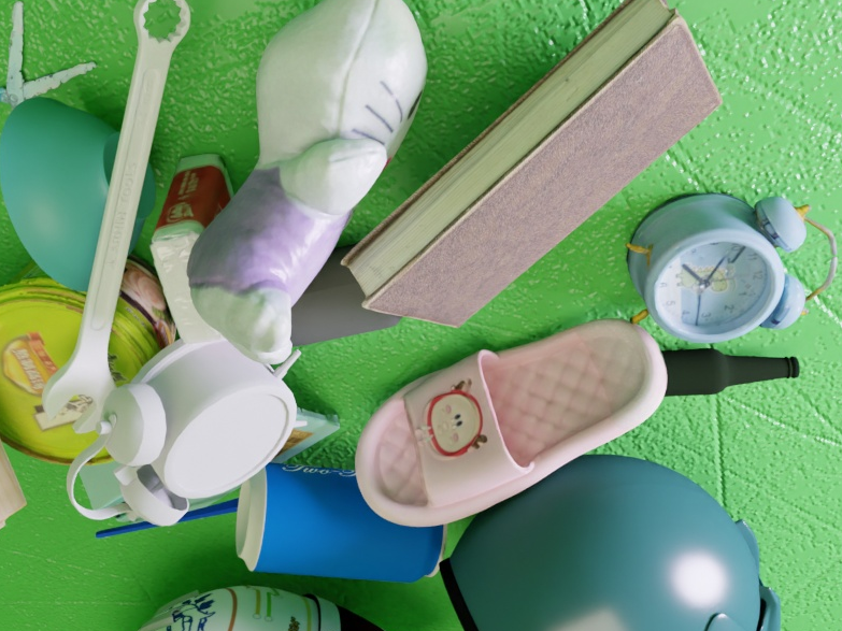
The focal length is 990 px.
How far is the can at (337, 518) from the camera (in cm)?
73.6
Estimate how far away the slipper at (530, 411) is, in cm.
66.5
